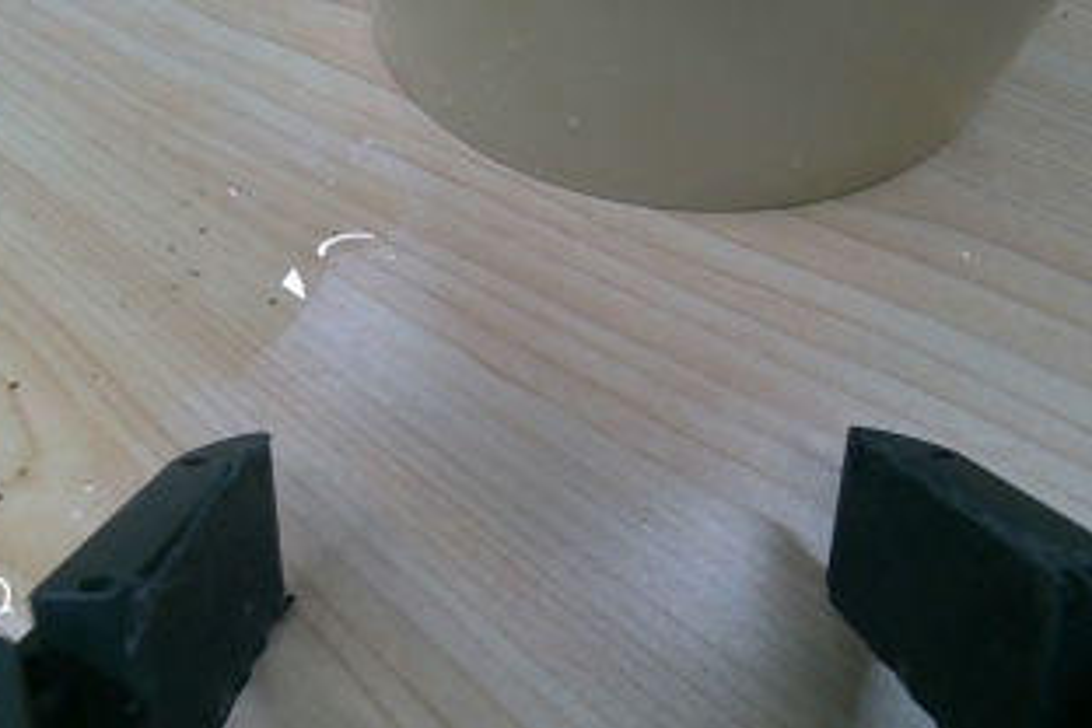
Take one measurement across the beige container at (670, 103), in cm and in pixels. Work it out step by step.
Physical size ~ 10.0 cm
Opposite edges: (421, 105), (971, 105)
Size in the image = 971 - 421 = 550 px
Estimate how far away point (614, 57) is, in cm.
11.4
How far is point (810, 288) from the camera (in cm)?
12.9
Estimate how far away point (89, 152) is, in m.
0.14
